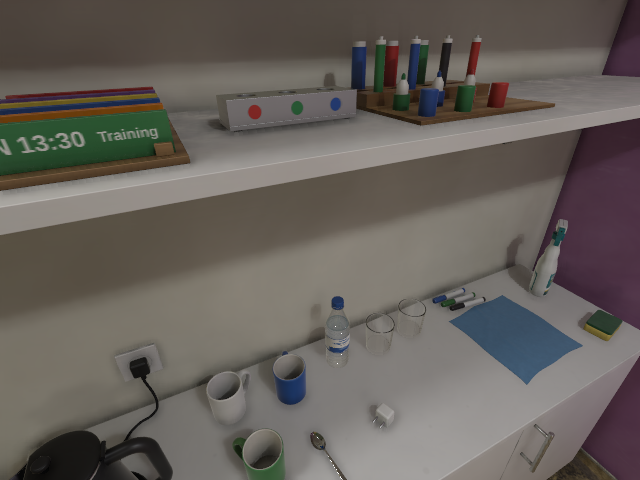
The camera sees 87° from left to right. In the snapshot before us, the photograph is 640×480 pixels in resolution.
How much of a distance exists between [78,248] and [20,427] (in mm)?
450

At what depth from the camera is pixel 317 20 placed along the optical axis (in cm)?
63.0

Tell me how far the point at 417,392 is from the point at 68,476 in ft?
2.345

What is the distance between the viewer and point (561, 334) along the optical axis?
3.326ft

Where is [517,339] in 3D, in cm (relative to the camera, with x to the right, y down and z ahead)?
(58.4, 29.4, 100.1)

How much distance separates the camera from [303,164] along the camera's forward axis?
0.339 m

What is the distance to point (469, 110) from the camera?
0.505 metres

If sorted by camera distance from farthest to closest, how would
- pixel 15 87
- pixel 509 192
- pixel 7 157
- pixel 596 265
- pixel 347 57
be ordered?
pixel 596 265
pixel 509 192
pixel 347 57
pixel 15 87
pixel 7 157

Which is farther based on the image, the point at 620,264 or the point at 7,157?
the point at 620,264

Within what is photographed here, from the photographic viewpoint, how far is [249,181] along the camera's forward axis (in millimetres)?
322

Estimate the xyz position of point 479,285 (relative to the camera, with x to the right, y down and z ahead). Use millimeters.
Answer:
(578, 165, 1228)

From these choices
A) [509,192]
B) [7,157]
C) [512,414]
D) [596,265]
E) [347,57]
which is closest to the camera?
[7,157]

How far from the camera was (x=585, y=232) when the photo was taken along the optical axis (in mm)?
1211

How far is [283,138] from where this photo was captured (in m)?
0.411

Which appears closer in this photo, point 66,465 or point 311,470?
point 66,465

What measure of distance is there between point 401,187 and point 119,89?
2.162 ft

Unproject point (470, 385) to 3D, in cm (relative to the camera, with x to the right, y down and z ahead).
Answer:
(38.7, 37.4, 87.2)

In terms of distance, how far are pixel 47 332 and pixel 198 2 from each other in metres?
0.669

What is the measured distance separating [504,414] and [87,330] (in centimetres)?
95.0

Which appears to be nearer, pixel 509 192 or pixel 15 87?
pixel 15 87

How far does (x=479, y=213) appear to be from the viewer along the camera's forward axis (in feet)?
3.615

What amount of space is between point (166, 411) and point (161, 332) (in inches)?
8.34

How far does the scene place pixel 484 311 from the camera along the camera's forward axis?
110.7 cm
